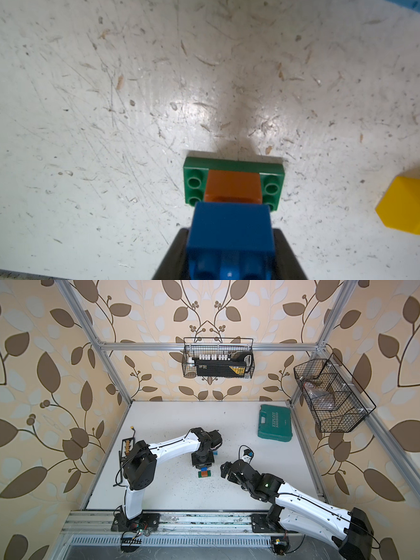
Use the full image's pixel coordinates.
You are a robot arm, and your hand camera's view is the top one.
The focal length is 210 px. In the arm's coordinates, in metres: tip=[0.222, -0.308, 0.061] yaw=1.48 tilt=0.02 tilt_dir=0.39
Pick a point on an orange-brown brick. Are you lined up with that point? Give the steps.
Orange-brown brick: at (233, 190)
Spot straight below the gripper: (230, 239)
Gap right in the image ≈ 0.003 m
Gap up in the image ≈ 0.003 m
Image right, in the arm's axes = (cos(yaw), sin(yaw)) = (cos(1.48), sin(1.48)) = (0.091, 0.996)
Image up, in the arm's axes = (-sin(yaw), cos(yaw)) = (-0.996, 0.091)
Move = gap right × image right + gap up × image up = 0.003 × (0.091, 0.996) + 0.003 × (-0.996, 0.091) = (-0.003, 0.003) m
New position = tip + move = (0.222, -0.308) + (-0.003, 0.003) = (0.219, -0.305) m
Length of the move = √((-0.003)² + 0.003²) = 0.004 m
Lined up (within 0.02 m)? 0.004 < 0.02, so yes
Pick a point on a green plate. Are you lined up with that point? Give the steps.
Green plate: at (193, 183)
Spot straight below the gripper: (230, 239)
Gap right in the image ≈ -0.023 m
Gap up in the image ≈ -0.008 m, ignoring height (the point only appears above the landing spot because of the viewpoint)
Image right, in the arm's axes = (cos(yaw), sin(yaw)) = (cos(1.48), sin(1.48)) = (0.091, 0.996)
Image up, in the arm's axes = (-sin(yaw), cos(yaw)) = (-0.996, 0.091)
Move = gap right × image right + gap up × image up = -0.023 × (0.091, 0.996) + (-0.008) × (-0.996, 0.091) = (0.006, -0.024) m
New position = tip + move = (0.222, -0.308) + (0.006, -0.024) = (0.228, -0.332) m
Length of the move = √(0.006² + (-0.024)²) = 0.025 m
Lined up (within 0.02 m)? 0.025 ≥ 0.02, so no
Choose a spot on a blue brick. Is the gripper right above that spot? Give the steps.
Blue brick: at (231, 226)
Spot straight below the gripper: (230, 239)
Gap right in the image ≈ 0.000 m
Gap up in the image ≈ 0.018 m
Image right, in the arm's axes = (cos(yaw), sin(yaw)) = (cos(1.48), sin(1.48)) = (0.091, 0.996)
Image up, in the arm's axes = (-sin(yaw), cos(yaw)) = (-0.996, 0.091)
Move = gap right × image right + gap up × image up = 0.000 × (0.091, 0.996) + 0.018 × (-0.996, 0.091) = (-0.018, 0.002) m
New position = tip + move = (0.222, -0.308) + (-0.018, 0.002) = (0.204, -0.306) m
Length of the move = √((-0.018)² + 0.002²) = 0.018 m
Lined up (within 0.02 m)? 0.018 < 0.02, so yes
